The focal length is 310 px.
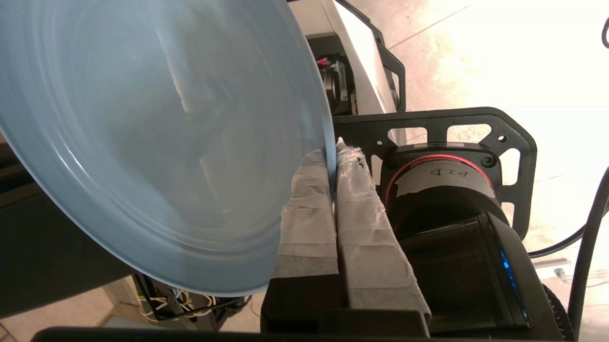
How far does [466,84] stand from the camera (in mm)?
980

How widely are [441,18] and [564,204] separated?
79.2 centimetres

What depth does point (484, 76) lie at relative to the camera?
95.7cm

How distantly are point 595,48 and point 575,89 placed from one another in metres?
0.116

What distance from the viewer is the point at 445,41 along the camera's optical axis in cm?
94.1

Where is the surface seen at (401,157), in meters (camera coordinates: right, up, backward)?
(0.075, 0.012, -0.239)

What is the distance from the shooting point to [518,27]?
2.874 feet

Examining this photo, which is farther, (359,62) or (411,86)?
(411,86)

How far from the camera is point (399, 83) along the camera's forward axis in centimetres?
83.9

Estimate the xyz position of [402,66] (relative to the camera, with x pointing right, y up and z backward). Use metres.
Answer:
(0.263, 0.289, -0.828)

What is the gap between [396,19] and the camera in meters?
0.949

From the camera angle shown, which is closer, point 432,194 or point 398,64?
point 432,194

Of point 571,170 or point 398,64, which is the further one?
point 571,170

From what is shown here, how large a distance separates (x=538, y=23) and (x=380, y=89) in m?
0.497

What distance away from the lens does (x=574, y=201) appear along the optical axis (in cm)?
106.0

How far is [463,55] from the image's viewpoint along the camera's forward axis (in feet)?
3.102

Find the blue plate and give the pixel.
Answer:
(157, 138)

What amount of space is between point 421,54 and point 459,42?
0.111 meters
